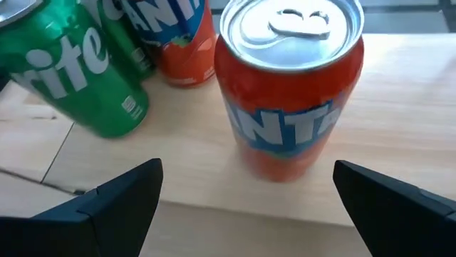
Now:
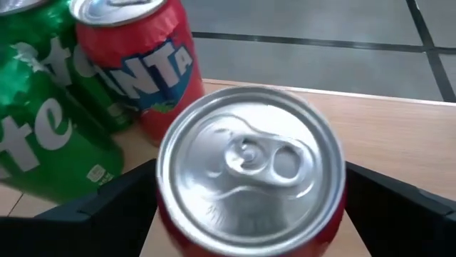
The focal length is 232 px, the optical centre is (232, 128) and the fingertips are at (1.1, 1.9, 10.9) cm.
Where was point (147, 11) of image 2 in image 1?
out of view
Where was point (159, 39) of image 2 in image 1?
out of view
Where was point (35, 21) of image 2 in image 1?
out of view
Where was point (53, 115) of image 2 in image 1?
[94, 41]
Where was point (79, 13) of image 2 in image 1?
out of view
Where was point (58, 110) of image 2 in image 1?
[98, 38]
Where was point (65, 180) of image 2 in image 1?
[106, 106]
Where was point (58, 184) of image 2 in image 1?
[101, 109]
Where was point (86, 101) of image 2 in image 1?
[114, 44]
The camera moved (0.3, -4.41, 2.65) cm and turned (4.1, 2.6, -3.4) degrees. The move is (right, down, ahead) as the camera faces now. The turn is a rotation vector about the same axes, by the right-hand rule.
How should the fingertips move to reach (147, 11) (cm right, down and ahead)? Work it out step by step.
In image 1: out of view, so can't triangulate
Estimated depth: about 11.8 cm
Right of the camera = (x - centre x) * depth / focal length = (147 - 232) * 11.8 / 232 = -4.3 cm
Down from the camera = (y - centre y) * depth / focal length = (11 - 128) * 11.8 / 232 = -6.0 cm
Offset = (right, down, depth) - fingertips = (-4.3, -6.0, 11.8) - (1.1, 1.9, 10.9) = (-5.4, -7.9, 0.9) cm
Is that point where the fingertips would close? no
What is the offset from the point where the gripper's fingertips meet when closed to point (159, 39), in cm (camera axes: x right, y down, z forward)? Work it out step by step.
In image 1: out of view, so can't triangulate
Estimated depth: about 12.5 cm
Right of the camera = (x - centre x) * depth / focal length = (159 - 232) * 12.5 / 232 = -3.9 cm
Down from the camera = (y - centre y) * depth / focal length = (39 - 128) * 12.5 / 232 = -4.8 cm
Offset = (right, down, depth) - fingertips = (-3.9, -4.8, 12.5) - (1.1, 1.9, 10.9) = (-5.0, -6.7, 1.6) cm
Is that point where the fingertips would close? no
